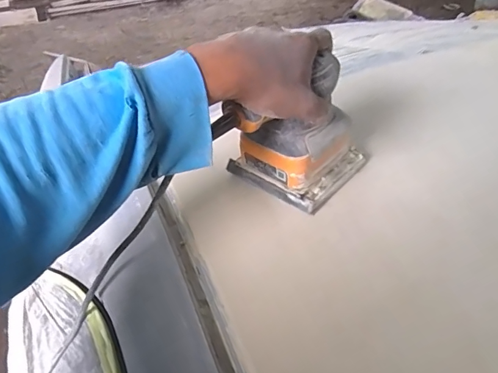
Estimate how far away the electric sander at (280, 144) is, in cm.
41.0
